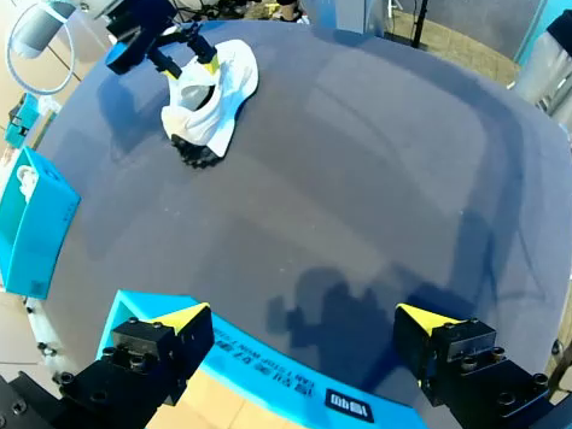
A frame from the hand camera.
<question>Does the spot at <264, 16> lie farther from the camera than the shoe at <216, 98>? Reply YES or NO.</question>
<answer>YES.</answer>
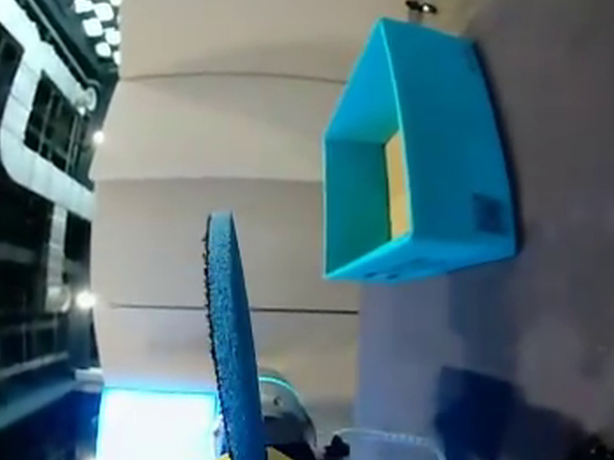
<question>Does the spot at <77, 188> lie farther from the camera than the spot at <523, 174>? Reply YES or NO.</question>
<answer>YES.</answer>
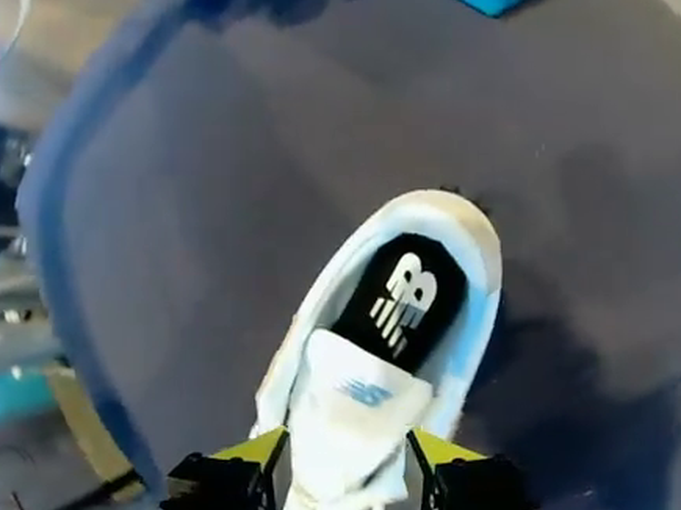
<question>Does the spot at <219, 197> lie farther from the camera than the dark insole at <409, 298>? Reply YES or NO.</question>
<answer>YES.</answer>
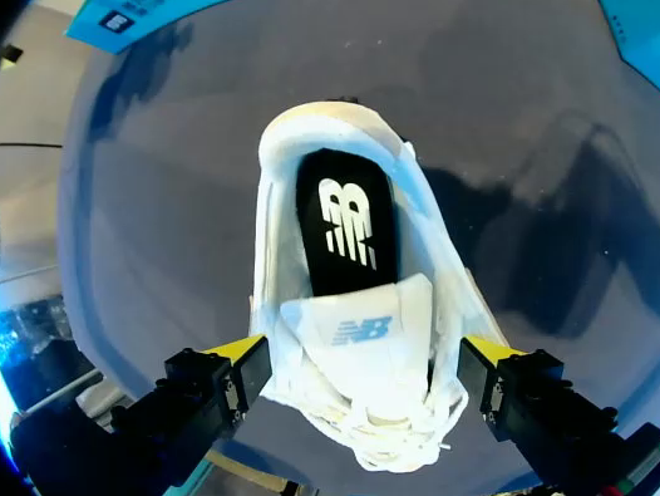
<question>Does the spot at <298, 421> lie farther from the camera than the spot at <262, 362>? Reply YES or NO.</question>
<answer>YES.</answer>
